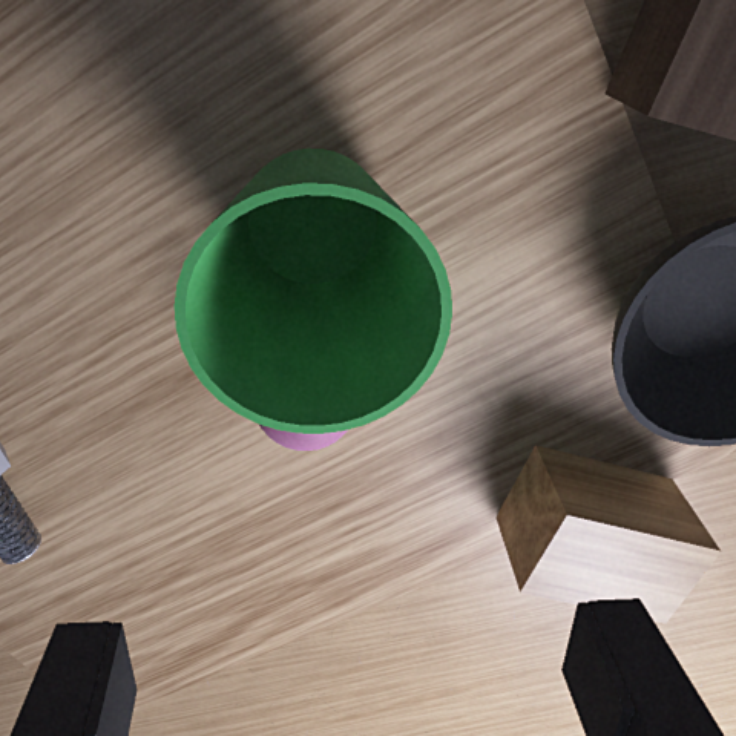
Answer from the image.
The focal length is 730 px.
<question>Distance, please: fingertips to the cube located at [713, 63].</question>
<answer>20 cm.</answer>
<question>What's the range from the camera to the block located at [603, 534]?</question>
<answer>Around 29 cm.</answer>
<question>Say whether the cup is less than 10 cm from the pincer tips.</question>
<answer>No</answer>
<question>Find: distance between gripper tips and the bowl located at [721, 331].</question>
<answer>It's 26 cm.</answer>
<question>Find the left/right offset of the block located at [603, 534] relative to the tips of the gripper.</question>
<answer>12 cm to the right, roughly.</answer>
